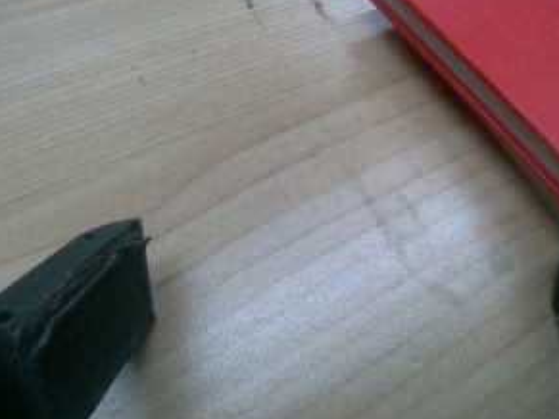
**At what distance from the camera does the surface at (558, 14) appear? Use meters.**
The z-distance from the camera to the surface at (558, 14) is 0.101 m.

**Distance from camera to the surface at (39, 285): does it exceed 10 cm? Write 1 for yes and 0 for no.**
0

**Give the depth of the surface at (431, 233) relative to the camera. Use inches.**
Relative to the camera, the surface at (431, 233) sits at a depth of 4.0 in.

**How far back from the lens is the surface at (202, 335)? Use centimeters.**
In camera coordinates, the surface at (202, 335) has a depth of 9.6 cm.

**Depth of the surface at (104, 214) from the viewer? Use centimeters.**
The surface at (104, 214) appears at a camera distance of 11.2 cm.

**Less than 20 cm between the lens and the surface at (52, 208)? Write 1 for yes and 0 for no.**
1

